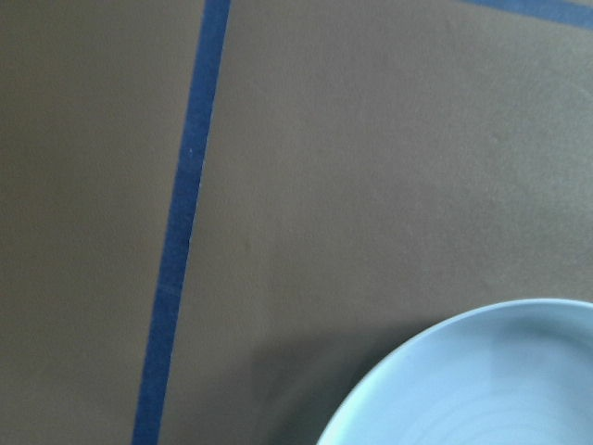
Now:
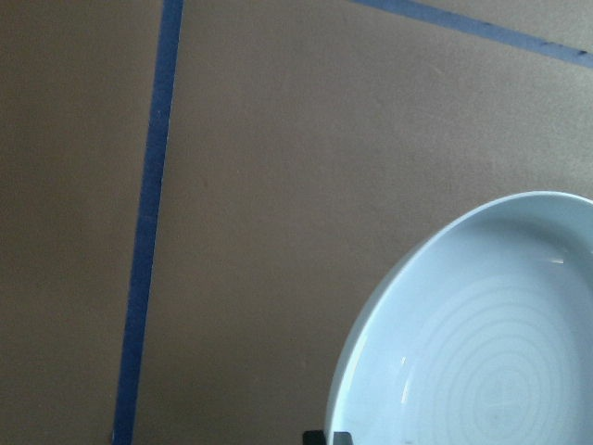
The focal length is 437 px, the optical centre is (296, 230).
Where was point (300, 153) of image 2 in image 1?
[379, 206]
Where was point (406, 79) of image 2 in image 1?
[536, 104]
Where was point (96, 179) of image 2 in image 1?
[108, 236]
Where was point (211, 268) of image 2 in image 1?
[249, 360]
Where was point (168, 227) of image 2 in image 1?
[194, 302]
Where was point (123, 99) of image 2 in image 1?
[148, 135]
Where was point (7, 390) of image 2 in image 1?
out of view
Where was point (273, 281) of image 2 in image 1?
[333, 383]
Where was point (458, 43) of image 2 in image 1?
out of view
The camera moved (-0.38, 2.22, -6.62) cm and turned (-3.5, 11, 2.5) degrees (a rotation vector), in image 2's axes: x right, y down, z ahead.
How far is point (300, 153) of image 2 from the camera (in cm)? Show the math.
In image 1: (379, 206)
Lens distortion: small
With the camera's turn undone = (379, 206) rotated by (3.5, -11, -2.5) degrees = (293, 178)
Parallax in y = 178 − 153 = 25 px
Pixels from centre = 178 − 230 = -52 px
Depth = (focal length × move down − pixels from centre × move ahead) ÷ parallax = (437 × 2.22 − (-52) × (-6.62)) ÷ 25 = (970.14 − 344.24) ÷ 25 = 625.9 ÷ 25 = 25.0 cm
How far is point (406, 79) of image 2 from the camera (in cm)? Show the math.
In image 1: (536, 104)
Lens distortion: small
With the camera's turn undone = (536, 104) rotated by (3.5, -11, -2.5) degrees = (434, 78)
Parallax in x = 434 − 406 = 28 px
Pixels from centre = 434 − 296 = 138 px
Depth = (focal length × move right − pixels from centre × move ahead) ÷ parallax = (437 × (-0.38) − 138 × (-6.62)) ÷ 28 = (-166.06 − (-913.56)) ÷ 28 = 747.5 ÷ 28 = 26.7 cm
